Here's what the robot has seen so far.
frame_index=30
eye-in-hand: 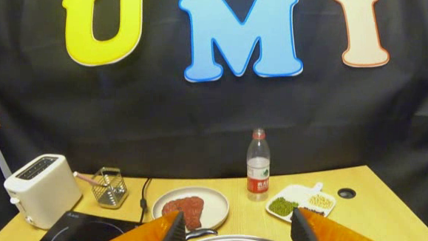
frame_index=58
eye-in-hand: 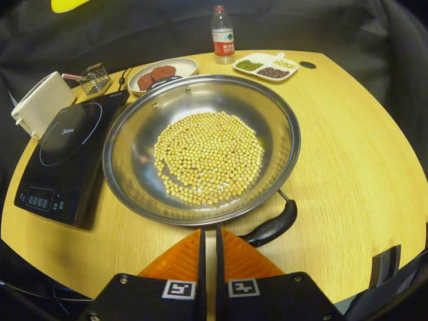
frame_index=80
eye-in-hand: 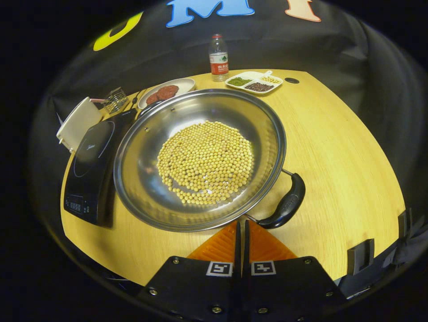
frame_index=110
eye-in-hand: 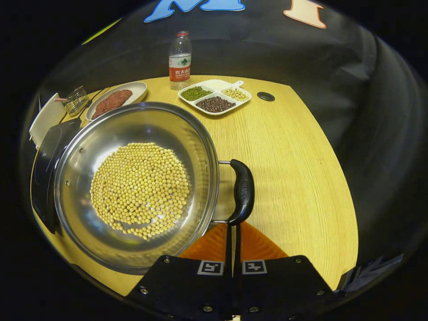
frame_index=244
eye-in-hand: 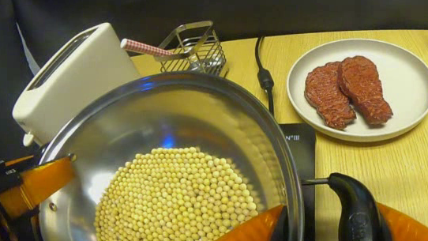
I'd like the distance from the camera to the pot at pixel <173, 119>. Roughly 266 millimeters.
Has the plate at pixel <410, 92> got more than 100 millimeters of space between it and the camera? Yes.
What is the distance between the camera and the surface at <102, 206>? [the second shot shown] Roughly 246 millimeters.
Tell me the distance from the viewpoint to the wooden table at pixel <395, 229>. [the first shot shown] Roughly 383 millimeters.
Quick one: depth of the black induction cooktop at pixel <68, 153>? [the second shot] Roughly 253 millimeters.
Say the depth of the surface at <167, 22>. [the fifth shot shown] Roughly 528 millimeters.
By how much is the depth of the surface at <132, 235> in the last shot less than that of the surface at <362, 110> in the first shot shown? 429 millimeters.
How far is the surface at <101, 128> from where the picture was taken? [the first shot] Roughly 744 millimeters.
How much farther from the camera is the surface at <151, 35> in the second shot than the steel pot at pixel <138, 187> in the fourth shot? 284 millimeters.
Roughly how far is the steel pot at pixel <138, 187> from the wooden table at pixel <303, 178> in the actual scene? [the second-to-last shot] Roughly 272 millimeters.
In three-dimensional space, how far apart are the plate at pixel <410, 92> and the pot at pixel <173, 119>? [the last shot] Roughly 307 millimeters.
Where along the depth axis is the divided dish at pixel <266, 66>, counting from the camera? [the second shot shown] Roughly 427 millimeters.
